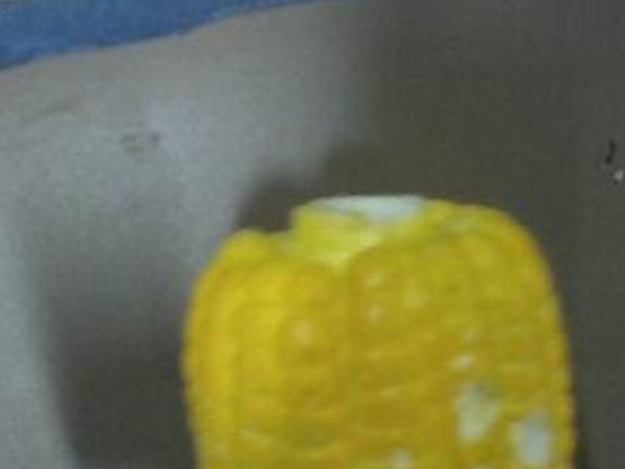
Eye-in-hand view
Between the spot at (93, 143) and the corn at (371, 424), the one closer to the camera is the corn at (371, 424).
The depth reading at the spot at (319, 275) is 0.126 m.
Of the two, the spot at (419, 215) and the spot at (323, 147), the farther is the spot at (323, 147).
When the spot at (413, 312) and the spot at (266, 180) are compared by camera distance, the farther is the spot at (266, 180).
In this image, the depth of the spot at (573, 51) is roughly 0.159 m.
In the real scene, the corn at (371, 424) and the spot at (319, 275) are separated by 0.019 m, point to point.
